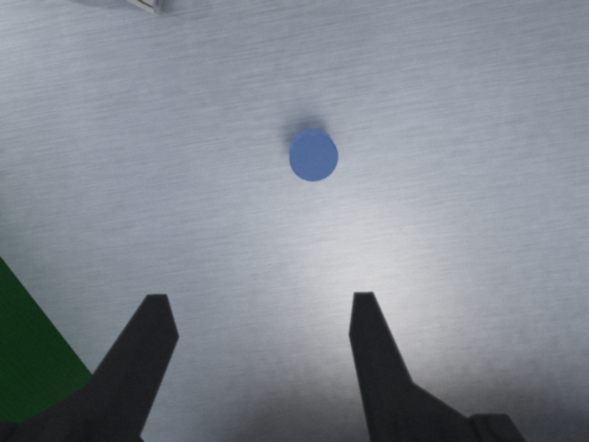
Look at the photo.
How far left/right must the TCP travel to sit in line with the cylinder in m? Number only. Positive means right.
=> +0.03
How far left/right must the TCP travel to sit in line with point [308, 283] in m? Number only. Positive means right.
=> +0.03
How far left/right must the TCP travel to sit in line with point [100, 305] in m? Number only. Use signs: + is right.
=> -0.24
